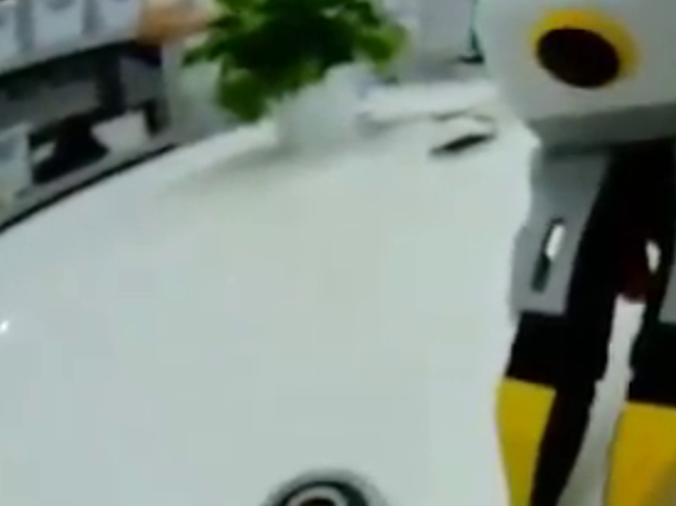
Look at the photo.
Is point (581, 94) more remote from the camera than point (138, 84)? -> Nope
What's the 3D distance point (401, 229) to point (581, 158), in mm? A rough figure will do. -> Around 251 mm
Give me the depth of point (581, 158). Report lengths in mm. A rough figure will do. -> Around 162 mm
How much farther from the camera is point (401, 229) than point (303, 487), in mm? A rough figure will do. -> Around 257 mm
Point (222, 217) and point (281, 175): which is further from the camera? -> Point (281, 175)
